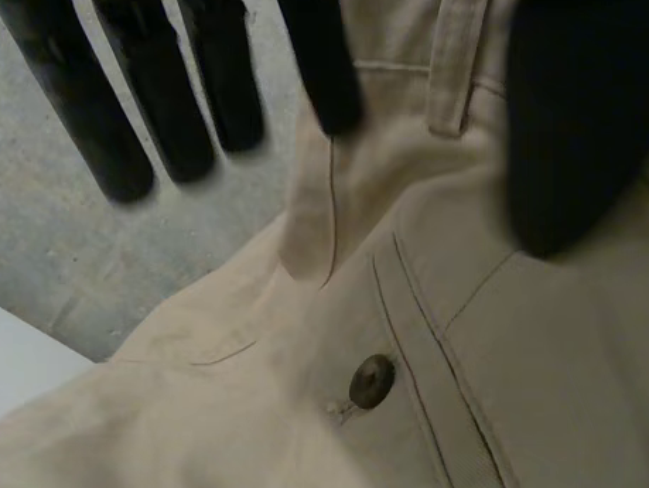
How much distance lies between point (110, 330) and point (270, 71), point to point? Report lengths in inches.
Just about 10.3 in.
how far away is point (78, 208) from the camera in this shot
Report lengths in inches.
Approximately 17.6 in.
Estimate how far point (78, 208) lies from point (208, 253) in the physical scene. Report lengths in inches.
Around 4.5 in, point to point.
